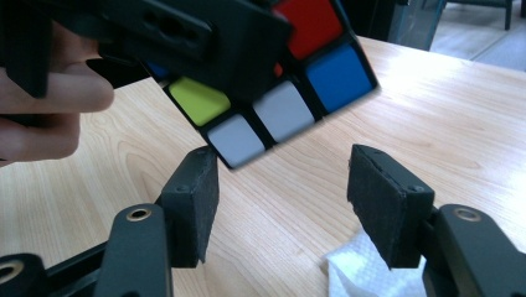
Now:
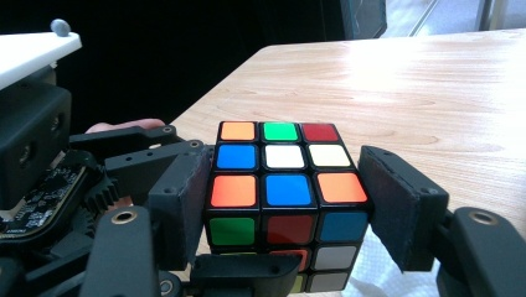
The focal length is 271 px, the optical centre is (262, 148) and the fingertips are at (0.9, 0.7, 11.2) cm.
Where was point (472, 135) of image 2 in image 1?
[519, 173]
